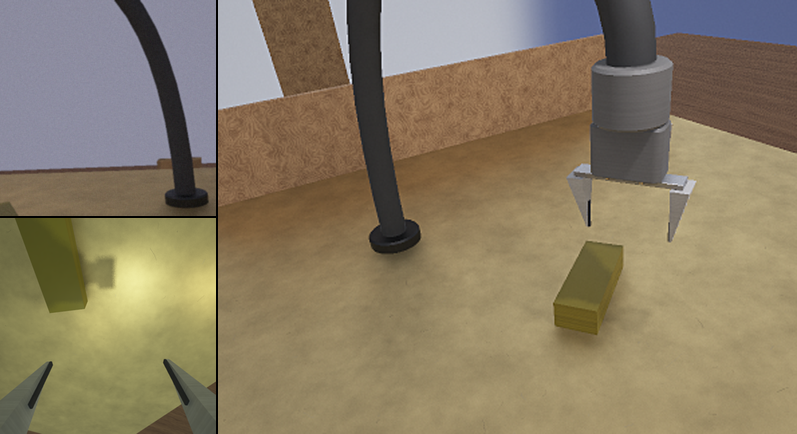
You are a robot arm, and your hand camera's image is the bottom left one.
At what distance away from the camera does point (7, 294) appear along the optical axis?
230 mm

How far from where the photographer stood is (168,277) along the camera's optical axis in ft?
0.717

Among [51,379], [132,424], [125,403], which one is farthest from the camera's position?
[132,424]

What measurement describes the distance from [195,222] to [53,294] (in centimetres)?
22.6

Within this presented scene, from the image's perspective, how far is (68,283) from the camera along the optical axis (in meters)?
0.185

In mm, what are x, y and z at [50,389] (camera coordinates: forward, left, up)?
(355, 156, -173)

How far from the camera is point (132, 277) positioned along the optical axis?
218 millimetres

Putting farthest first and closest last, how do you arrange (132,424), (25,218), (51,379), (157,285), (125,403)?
(132,424) → (125,403) → (51,379) → (157,285) → (25,218)

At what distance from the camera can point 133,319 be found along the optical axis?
256 millimetres

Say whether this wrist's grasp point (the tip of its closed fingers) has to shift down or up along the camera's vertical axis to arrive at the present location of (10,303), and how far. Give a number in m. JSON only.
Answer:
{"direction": "up", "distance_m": 0.067}

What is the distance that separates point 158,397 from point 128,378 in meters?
0.123

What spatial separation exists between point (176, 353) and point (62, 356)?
0.260m

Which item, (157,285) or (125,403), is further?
(125,403)

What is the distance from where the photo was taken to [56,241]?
161 millimetres

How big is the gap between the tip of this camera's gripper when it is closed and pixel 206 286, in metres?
0.234

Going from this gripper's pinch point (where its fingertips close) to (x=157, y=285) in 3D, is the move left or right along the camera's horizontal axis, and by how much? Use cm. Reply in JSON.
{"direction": "right", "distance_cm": 8.5}

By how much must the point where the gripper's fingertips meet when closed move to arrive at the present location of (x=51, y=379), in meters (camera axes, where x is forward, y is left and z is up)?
(0.236, 0.145, -0.110)

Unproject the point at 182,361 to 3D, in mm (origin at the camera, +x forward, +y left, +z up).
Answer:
(310, -178, -84)

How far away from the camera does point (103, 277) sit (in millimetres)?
218

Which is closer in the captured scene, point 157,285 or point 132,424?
point 157,285

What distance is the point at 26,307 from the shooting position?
24.2 centimetres

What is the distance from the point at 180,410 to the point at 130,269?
2.015 m

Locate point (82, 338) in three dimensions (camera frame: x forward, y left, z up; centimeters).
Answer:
(27.5, 5.3, -2.6)

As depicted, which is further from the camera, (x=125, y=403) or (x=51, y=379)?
(x=125, y=403)

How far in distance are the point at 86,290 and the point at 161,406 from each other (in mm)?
405

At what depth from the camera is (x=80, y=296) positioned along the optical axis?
19.3 centimetres

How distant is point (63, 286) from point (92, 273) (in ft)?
0.182
